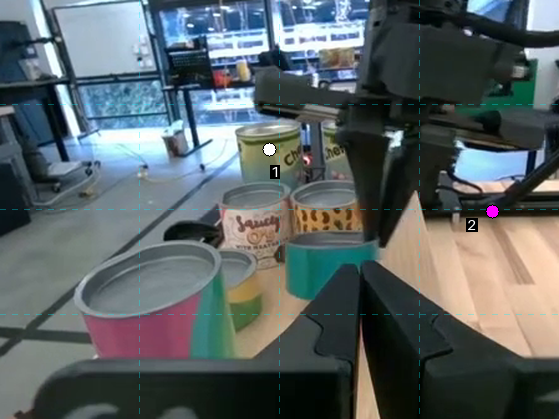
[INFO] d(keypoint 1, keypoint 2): 50.2 centimeters.
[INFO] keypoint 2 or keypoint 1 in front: Keypoint 1.
